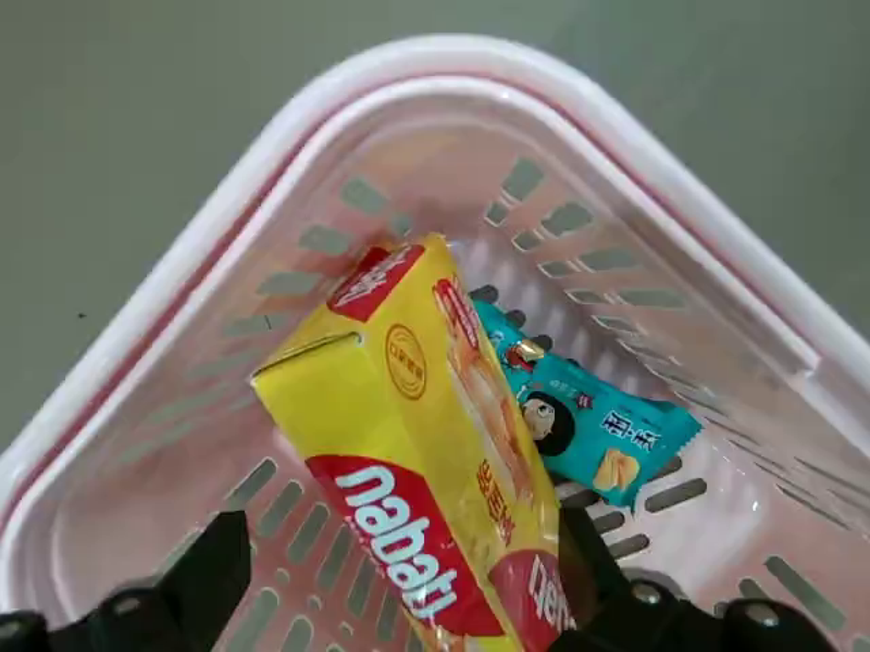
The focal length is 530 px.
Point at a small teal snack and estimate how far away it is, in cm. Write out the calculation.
Pixel: (605, 438)
Edge pixels: (540, 452), (584, 370)
Apparent size = sqrt((584 - 540)^2 + (452 - 370)^2) = 93 px
True size: about 4.2 cm
Depth = focal length * true size / apparent size = 530 * 4.2 / 93 = 23.9 cm
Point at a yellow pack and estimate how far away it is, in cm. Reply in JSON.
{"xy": [388, 393], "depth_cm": 13.5}
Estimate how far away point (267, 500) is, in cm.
23.4
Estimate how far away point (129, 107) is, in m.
0.261
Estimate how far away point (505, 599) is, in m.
0.169
